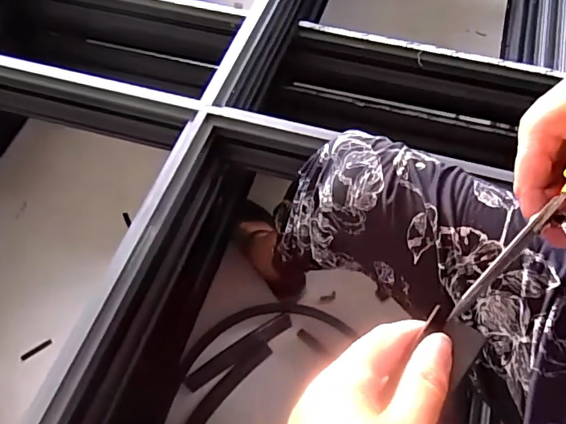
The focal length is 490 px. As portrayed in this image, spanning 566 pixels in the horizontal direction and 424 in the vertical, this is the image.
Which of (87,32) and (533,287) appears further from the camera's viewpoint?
(87,32)

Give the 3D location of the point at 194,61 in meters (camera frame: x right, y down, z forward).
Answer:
(-0.190, -0.333, 1.121)

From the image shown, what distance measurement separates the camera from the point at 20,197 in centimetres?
107.8

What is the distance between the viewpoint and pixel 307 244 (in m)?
0.658

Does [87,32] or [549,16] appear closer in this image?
[549,16]

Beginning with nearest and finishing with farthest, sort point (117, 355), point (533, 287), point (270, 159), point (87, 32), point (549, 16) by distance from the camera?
point (533, 287) → point (117, 355) → point (270, 159) → point (549, 16) → point (87, 32)

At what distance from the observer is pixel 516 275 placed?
0.424 meters

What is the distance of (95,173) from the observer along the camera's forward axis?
1087mm

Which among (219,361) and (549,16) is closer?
(219,361)

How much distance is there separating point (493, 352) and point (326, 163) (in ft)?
0.848

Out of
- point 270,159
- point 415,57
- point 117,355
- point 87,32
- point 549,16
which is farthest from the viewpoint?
point 87,32

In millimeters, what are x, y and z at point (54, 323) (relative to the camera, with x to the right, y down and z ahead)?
(-429, 213, 1005)

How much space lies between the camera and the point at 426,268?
1.536 ft

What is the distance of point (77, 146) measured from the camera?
3.469 feet

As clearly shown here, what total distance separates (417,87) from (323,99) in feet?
0.665

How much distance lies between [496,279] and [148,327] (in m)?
0.441

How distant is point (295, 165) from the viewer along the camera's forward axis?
75.1 centimetres

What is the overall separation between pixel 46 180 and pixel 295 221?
65.8 centimetres

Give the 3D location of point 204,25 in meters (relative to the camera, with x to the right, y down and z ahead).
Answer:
(-0.150, -0.367, 0.992)

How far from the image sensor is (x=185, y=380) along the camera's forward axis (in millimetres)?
914

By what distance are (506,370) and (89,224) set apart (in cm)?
91.7

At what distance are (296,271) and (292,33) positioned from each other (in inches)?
17.81

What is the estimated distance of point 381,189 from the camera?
489 millimetres
